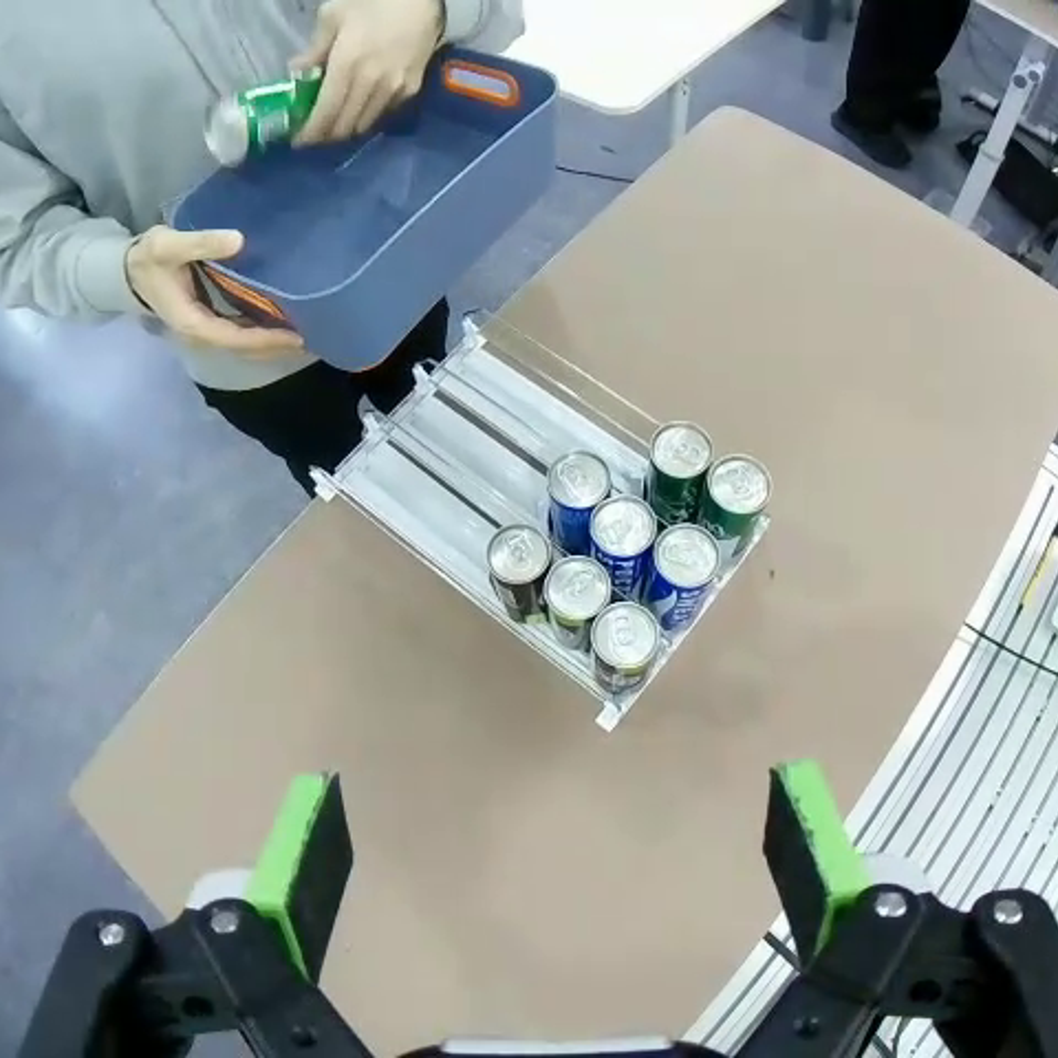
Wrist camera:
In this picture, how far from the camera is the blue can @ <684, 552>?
0.597 m

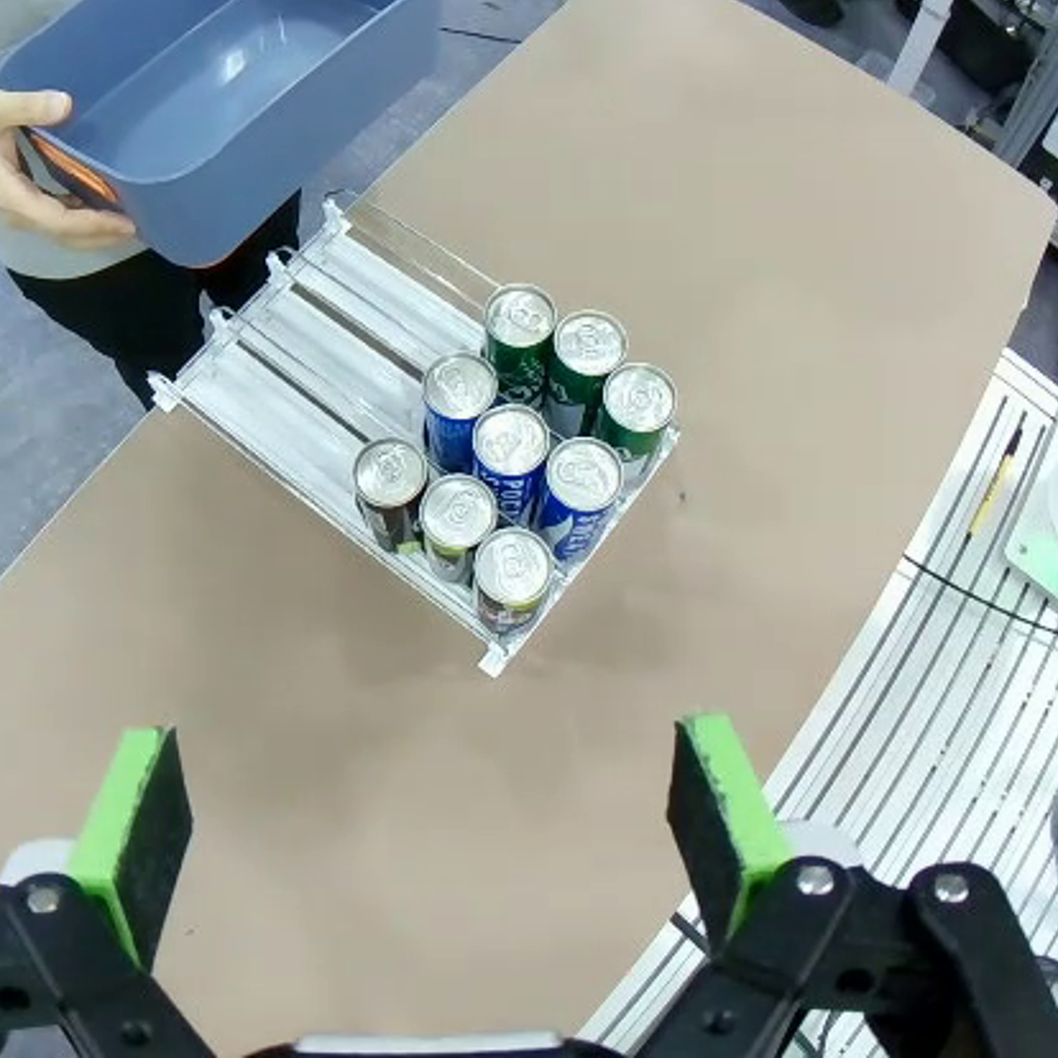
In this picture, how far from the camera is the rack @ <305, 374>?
0.783 m

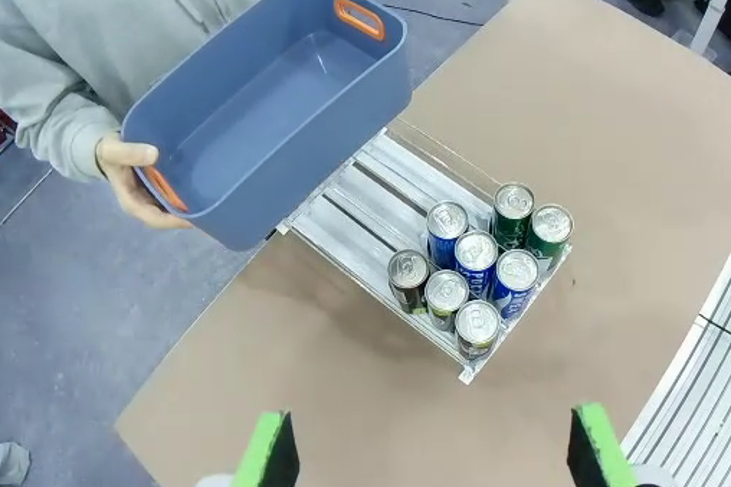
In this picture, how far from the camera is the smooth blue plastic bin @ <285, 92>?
0.636 m

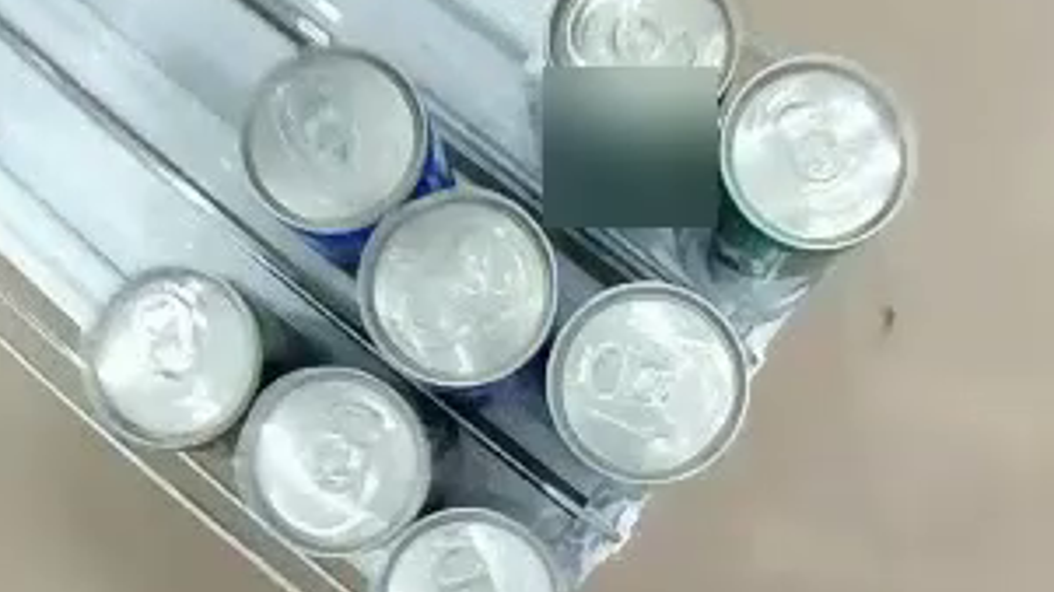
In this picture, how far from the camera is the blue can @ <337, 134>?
0.333 m

